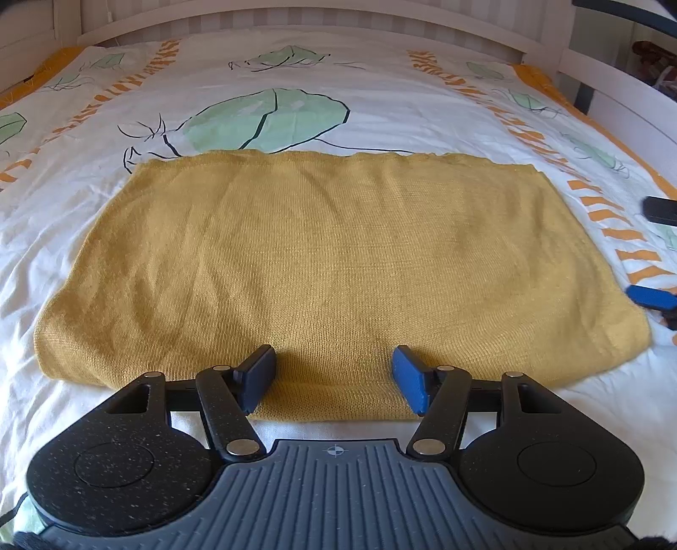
sensor-to-point at (449, 141) distance	343 millimeters
the point at (601, 289) depth value	180 millimeters
the point at (319, 100) behind the yellow knit garment at (338, 270) (depth)	243 millimeters
can see the patterned bedspread	yes
